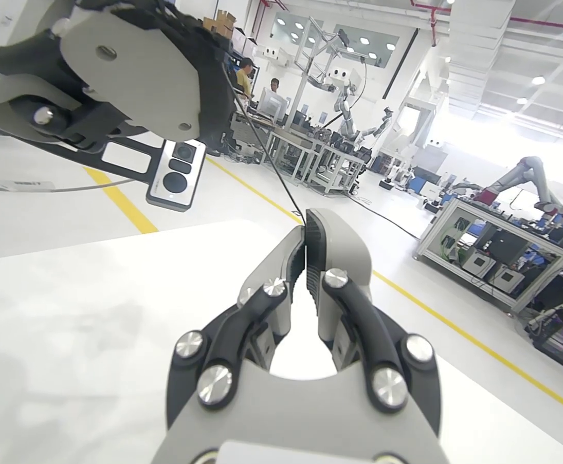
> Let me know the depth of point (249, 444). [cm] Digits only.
4.9
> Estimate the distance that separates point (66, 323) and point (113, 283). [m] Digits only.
0.074
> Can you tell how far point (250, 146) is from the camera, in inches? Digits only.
162.1
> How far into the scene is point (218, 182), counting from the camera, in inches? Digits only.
112.1
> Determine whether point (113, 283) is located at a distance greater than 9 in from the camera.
Yep
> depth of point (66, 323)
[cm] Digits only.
30.0
